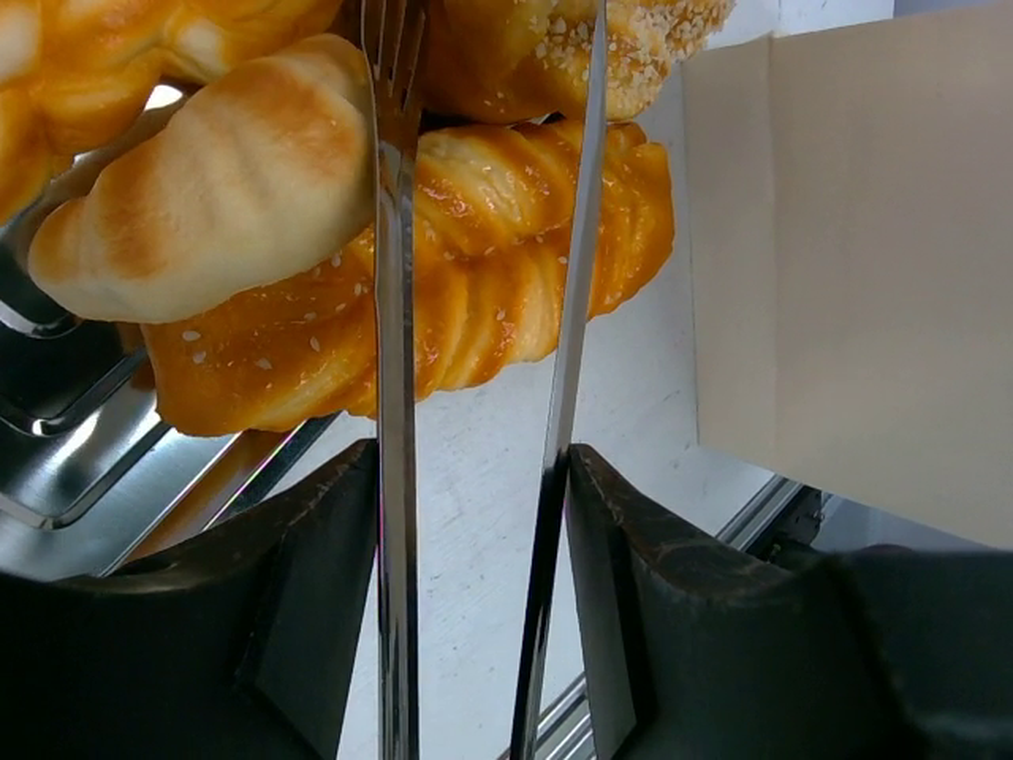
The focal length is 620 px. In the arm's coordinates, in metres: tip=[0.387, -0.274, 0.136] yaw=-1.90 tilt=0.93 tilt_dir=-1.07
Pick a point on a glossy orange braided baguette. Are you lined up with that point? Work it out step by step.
Glossy orange braided baguette: pixel (83, 64)
Going straight down, the gripper lands at: (324, 394)
Gap right in the image ≈ -0.053 m
Gap up in the image ≈ 0.095 m
Image right, in the arm's axes = (cos(yaw), sin(yaw)) = (cos(-1.90), sin(-1.90)) = (-0.323, -0.946)
Image up, in the arm's axes = (-sin(yaw), cos(yaw)) = (0.946, -0.323)
Move = gap right × image right + gap up × image up = -0.053 × (-0.323, -0.946) + 0.095 × (0.946, -0.323) = (0.107, 0.019) m
New position = tip + move = (0.387, -0.274) + (0.107, 0.019) = (0.494, -0.255) m
Length of the move = √(0.107² + 0.019²) = 0.109 m
Lined up (within 0.02 m)? 0.109 ≥ 0.02, so no
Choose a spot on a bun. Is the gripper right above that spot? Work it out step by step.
Bun: pixel (250, 186)
Going straight down, the gripper lands at: (324, 394)
Gap right in the image ≈ -0.032 m
Gap up in the image ≈ 0.063 m
Image right, in the arm's axes = (cos(yaw), sin(yaw)) = (cos(-1.90), sin(-1.90)) = (-0.323, -0.946)
Image up, in the arm's axes = (-sin(yaw), cos(yaw)) = (0.946, -0.323)
Move = gap right × image right + gap up × image up = -0.032 × (-0.323, -0.946) + 0.063 × (0.946, -0.323) = (0.070, 0.010) m
New position = tip + move = (0.387, -0.274) + (0.070, 0.010) = (0.457, -0.264) m
Length of the move = √(0.070² + 0.010²) = 0.071 m
Lined up (within 0.02 m)? 0.071 ≥ 0.02, so no
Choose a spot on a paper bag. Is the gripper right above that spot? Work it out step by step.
Paper bag: pixel (849, 151)
Going straight down, the gripper lands at: (324, 394)
Gap right in the image ≈ 0.235 m
Gap up in the image ≈ 0.088 m
Image right, in the arm's axes = (cos(yaw), sin(yaw)) = (cos(-1.90), sin(-1.90)) = (-0.323, -0.946)
Image up, in the arm's axes = (-sin(yaw), cos(yaw)) = (0.946, -0.323)
Move = gap right × image right + gap up × image up = 0.235 × (-0.323, -0.946) + 0.088 × (0.946, -0.323) = (0.007, -0.251) m
New position = tip + move = (0.387, -0.274) + (0.007, -0.251) = (0.394, -0.525) m
Length of the move = √(0.007² + (-0.251)²) = 0.251 m
Lined up (within 0.02 m)? 0.251 ≥ 0.02, so no
